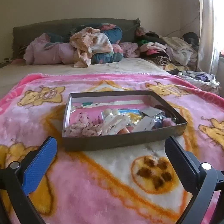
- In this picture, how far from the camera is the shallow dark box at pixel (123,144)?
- about 277mm
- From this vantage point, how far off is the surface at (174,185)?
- about 192mm
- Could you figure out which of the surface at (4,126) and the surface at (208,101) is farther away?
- the surface at (208,101)
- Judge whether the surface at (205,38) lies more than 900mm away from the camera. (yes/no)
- yes
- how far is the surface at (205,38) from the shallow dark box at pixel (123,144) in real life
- about 1956mm
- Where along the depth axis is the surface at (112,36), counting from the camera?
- about 1252mm
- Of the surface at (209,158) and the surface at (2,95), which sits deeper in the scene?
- the surface at (2,95)
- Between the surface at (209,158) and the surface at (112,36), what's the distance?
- about 1390mm
